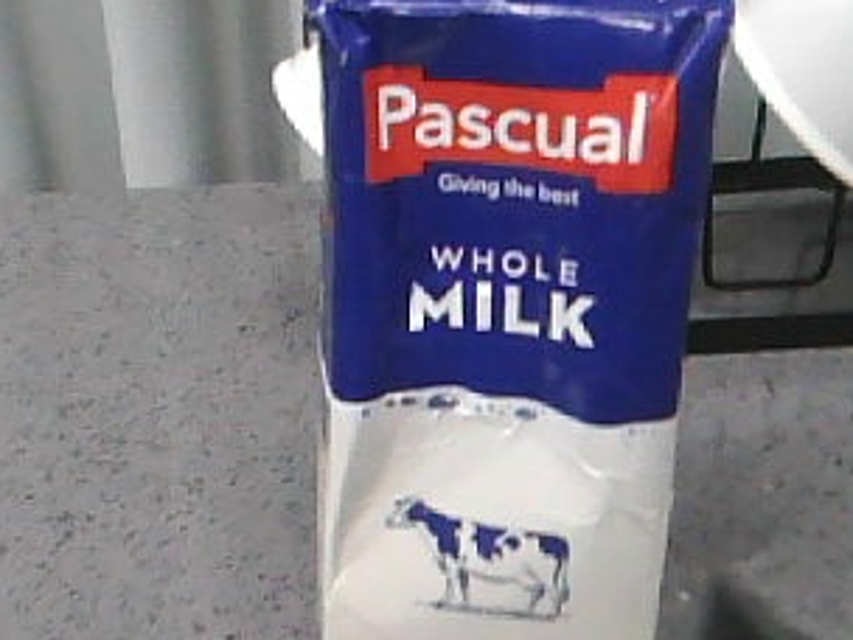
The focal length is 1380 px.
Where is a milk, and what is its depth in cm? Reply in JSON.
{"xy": [517, 122], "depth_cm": 24.2}
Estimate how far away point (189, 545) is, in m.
0.423
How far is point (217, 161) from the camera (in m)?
0.644
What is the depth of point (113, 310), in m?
0.549
